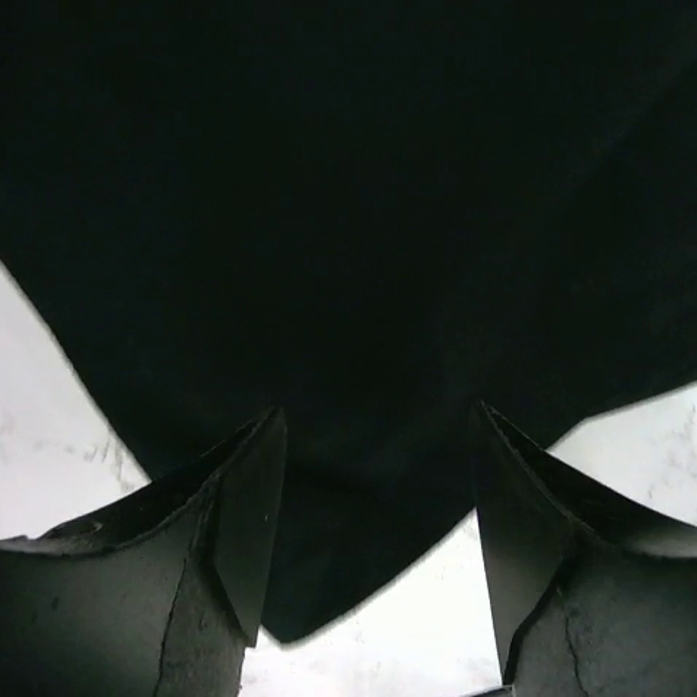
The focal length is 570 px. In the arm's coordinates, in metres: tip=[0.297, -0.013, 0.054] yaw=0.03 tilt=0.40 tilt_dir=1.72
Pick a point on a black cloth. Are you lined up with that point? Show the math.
Black cloth: at (365, 215)
Where the gripper would land: (380, 369)
Offset right in the image ~ -0.004 m
Offset up in the image ~ 0.047 m
Image right, in the arm's axes = (cos(yaw), sin(yaw)) = (cos(0.03), sin(0.03)) = (1.000, 0.030)
Image up, in the arm's axes = (-sin(yaw), cos(yaw)) = (-0.030, 1.000)
Move = offset right * image right + offset up * image up = -0.004 * (1.000, 0.030) + 0.047 * (-0.030, 1.000) = (-0.005, 0.047) m
Target = tip + move = (0.297, -0.013) + (-0.005, 0.047) = (0.292, 0.034) m
Distance to move = sqrt((-0.005)**2 + 0.047**2) = 0.047 m
Lined up (within 0.02 m)? 0.047 >= 0.02, so no
